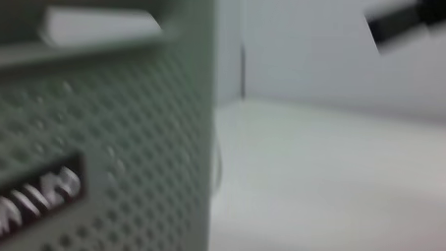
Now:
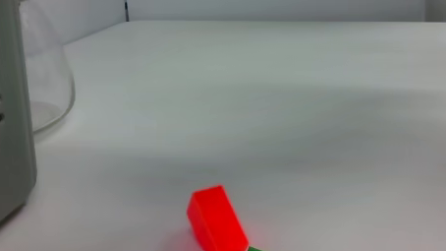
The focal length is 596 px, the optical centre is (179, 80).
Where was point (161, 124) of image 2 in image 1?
[304, 214]
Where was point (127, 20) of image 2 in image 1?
[243, 95]
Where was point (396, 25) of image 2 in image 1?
out of view
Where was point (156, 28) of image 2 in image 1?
[273, 109]
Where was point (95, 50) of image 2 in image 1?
[219, 127]
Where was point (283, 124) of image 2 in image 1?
[427, 231]
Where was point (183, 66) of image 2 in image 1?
[310, 154]
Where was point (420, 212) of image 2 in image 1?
out of view
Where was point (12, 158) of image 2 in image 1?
[198, 239]
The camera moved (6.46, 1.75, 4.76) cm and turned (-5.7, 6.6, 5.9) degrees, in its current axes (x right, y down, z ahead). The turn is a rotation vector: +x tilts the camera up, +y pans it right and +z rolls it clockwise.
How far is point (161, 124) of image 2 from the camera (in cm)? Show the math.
In image 1: (304, 214)
Lens distortion: small
With the camera's turn undone = (304, 214) rotated by (5.7, -6.6, -5.9) degrees = (242, 142)
Disparity in x = 242 - 161 = 81 px
Pixels from centre = 242 - 179 = 63 px
Depth = (focal length · move right - pixels from centre · move ahead) / disparity = (596 · 6.46 - 63 · 4.76) / 81 = (3850.16 - 299.88) / 81 = 3550.28 / 81 = 43.8 cm
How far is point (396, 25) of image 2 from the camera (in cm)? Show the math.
In image 1: out of view, so can't triangulate
Depth ≈ 69.6 cm
